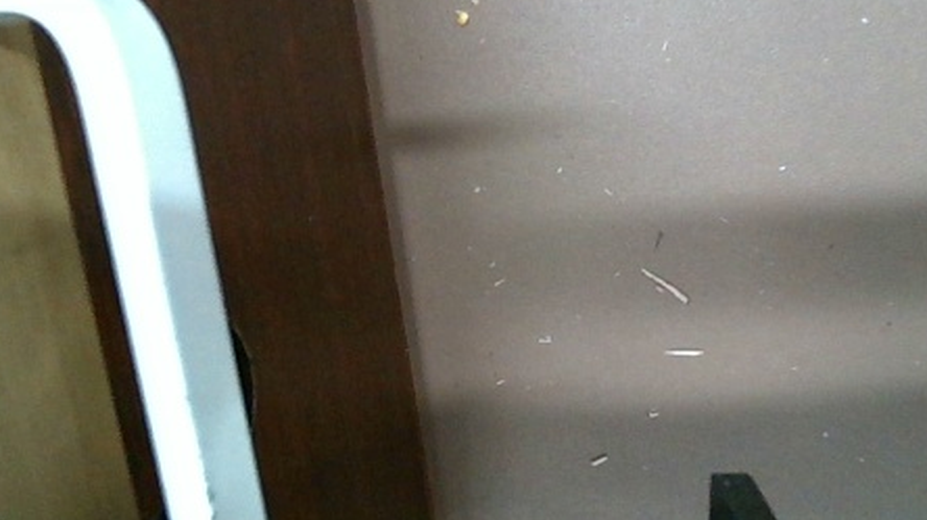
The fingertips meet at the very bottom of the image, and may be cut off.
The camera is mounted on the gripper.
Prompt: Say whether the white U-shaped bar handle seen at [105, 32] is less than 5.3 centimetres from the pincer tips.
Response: no

